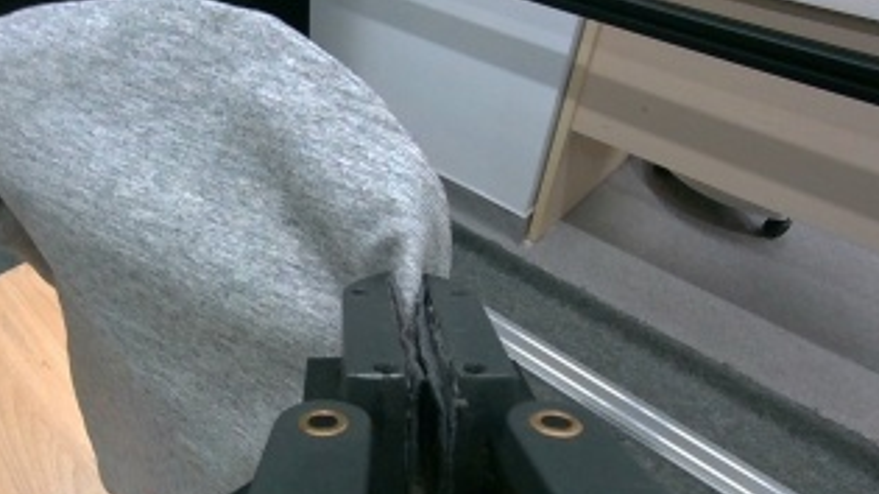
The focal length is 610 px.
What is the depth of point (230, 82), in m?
0.137
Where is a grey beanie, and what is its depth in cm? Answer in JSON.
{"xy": [185, 219], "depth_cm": 12.6}
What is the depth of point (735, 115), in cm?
108.0
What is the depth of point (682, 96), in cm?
112.6
